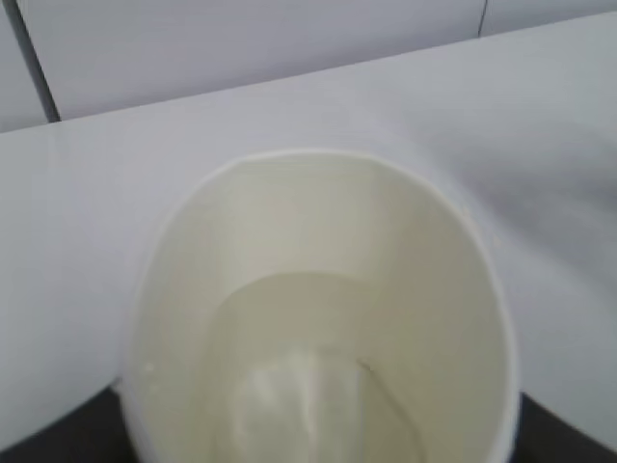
what depth is the spot at 84,394 at
Answer in centimeters. Round it. Number only.
18

what depth is the spot at 101,257 at
Answer in centimeters. Round it. Number only.
24

what depth is the spot at 5,329 at
Answer in centimeters. Round it. Number only.
21

what depth is the spot at 480,99 at
Answer in centimeters. Round it. Number only.
37

what depth is the spot at 183,185 at
Answer in centimeters. Round it. Number only.
28

